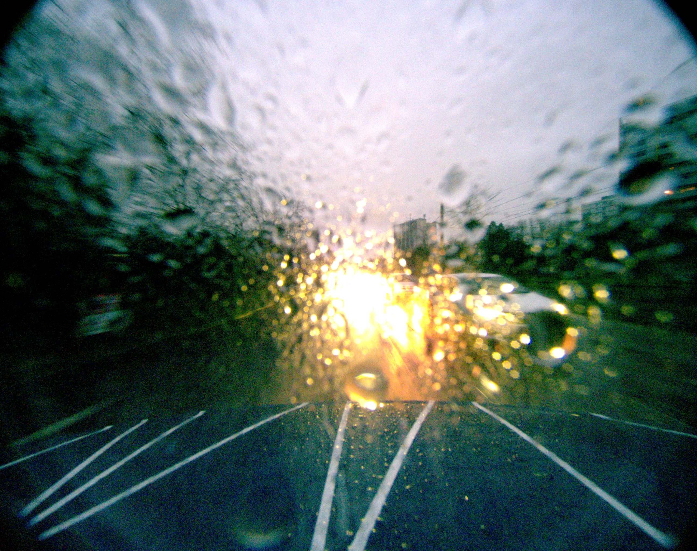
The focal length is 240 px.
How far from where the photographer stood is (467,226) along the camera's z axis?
58.1 feet

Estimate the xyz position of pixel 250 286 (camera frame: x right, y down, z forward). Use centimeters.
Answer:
(-864, 71, 2136)

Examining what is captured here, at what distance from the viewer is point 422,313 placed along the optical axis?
8.52 metres

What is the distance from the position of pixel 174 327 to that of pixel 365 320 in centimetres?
647

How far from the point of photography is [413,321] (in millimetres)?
8603

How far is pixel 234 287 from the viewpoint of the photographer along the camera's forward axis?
60.2ft

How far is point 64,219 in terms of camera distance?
9864mm

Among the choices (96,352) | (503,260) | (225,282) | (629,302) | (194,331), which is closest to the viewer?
(96,352)

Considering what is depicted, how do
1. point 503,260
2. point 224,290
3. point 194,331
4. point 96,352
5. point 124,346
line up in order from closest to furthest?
point 96,352 < point 124,346 < point 194,331 < point 224,290 < point 503,260

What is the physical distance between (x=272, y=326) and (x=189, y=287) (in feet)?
26.9

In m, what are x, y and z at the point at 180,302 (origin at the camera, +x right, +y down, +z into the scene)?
(-8.11, 1.15, 11.71)

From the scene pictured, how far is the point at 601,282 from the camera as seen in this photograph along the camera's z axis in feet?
106

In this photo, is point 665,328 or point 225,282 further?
point 225,282

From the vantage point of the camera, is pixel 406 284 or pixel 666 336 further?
pixel 406 284

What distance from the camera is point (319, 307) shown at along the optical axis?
1306 centimetres

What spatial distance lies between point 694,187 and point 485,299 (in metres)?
93.5

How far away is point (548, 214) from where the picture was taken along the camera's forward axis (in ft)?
181

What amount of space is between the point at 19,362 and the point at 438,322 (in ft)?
30.6

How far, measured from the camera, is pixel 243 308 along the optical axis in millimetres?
12589

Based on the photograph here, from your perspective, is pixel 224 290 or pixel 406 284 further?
pixel 224 290

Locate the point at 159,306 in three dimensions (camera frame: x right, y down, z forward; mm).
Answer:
(-7972, 1186, 10251)

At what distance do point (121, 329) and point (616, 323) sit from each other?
12876 mm

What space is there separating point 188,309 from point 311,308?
219 inches
